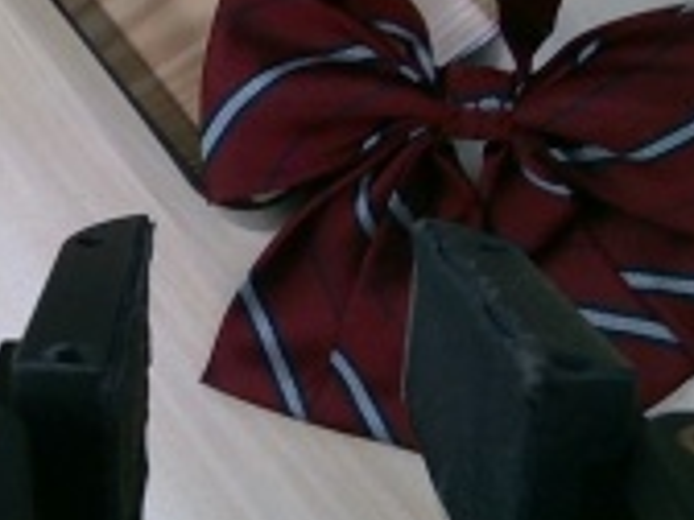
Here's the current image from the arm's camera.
Can you tell how far the surface at column 369, row 237 is from the camera?
Options: 30.0in | 9.4in | 16.8in | 53.7in
-> 9.4in
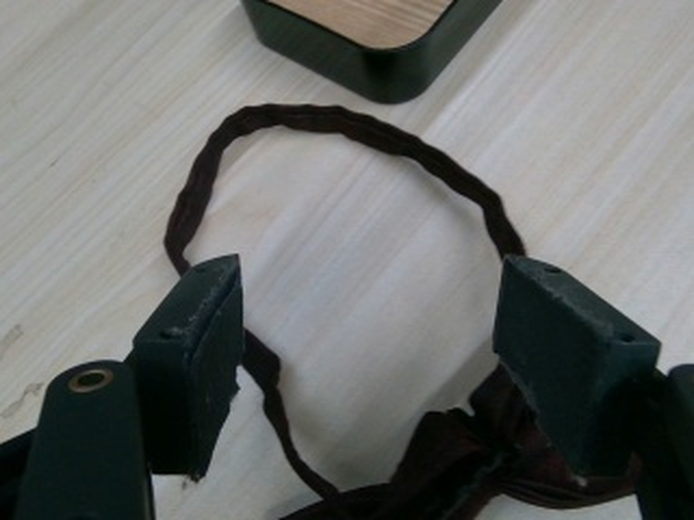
Can you tell how far the dark-rimmed tray at column 380, row 74 is from the camera?
Options: 12.3in | 7.2in | 2.5in | 4.2in
-> 7.2in
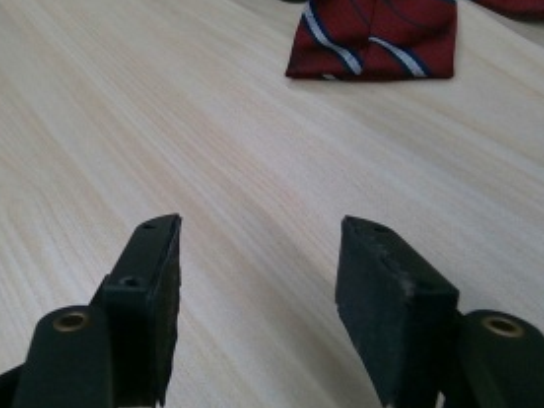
Can you tell how far the surface at column 476, row 282 is from the camera?
Options: 5.6in | 9.8in
-> 5.6in
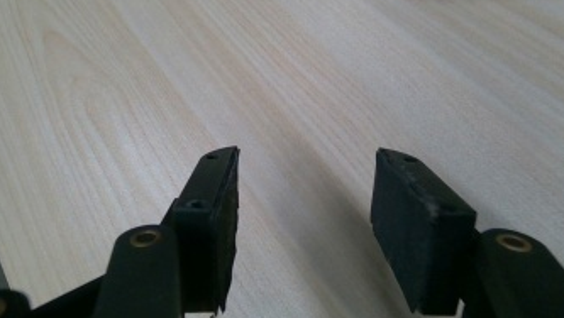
Can you tell how far the surface at column 393, row 237 is from the camera?
Options: 3.5in | 1.7in
-> 3.5in
